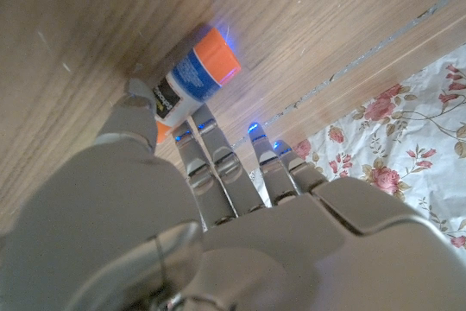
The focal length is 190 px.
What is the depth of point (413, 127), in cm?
42.0
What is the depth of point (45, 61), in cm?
10.2
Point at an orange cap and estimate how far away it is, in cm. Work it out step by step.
Pixel: (213, 51)
Edge pixels: (204, 66), (229, 48)
Size in the image = √((229 − 204)² + (66 − 48)²) = 31 px
True size ≈ 1.6 cm
Depth = focal length × true size / size in the image = 190 × 1.6 / 31 = 9.8 cm
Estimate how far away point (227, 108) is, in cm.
22.0
